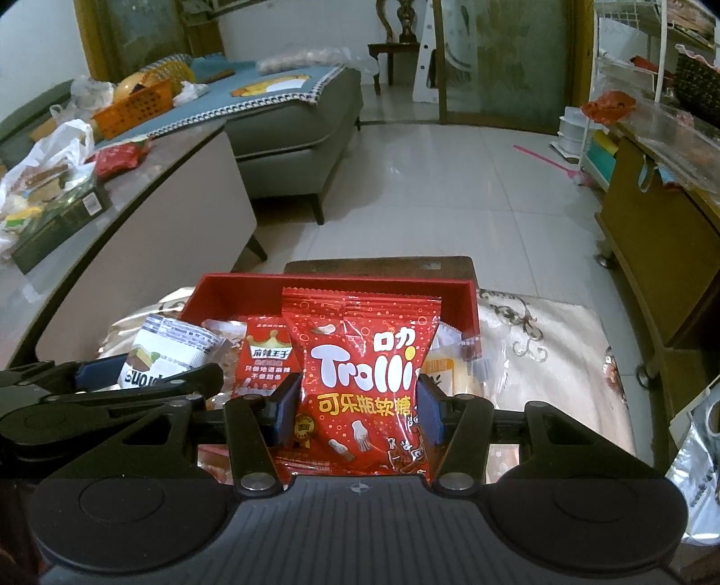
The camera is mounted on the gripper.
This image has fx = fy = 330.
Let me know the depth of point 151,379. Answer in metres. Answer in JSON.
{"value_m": 0.170}
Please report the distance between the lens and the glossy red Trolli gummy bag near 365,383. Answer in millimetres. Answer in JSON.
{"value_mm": 132}
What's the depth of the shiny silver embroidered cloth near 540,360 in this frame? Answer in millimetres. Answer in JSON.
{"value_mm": 301}
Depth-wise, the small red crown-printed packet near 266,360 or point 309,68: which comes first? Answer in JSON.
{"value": "small red crown-printed packet near 266,360"}
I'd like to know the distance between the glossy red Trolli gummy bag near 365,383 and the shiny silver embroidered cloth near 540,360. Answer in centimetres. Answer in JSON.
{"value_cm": 24.8}
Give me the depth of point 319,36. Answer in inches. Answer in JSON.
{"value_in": 84.5}
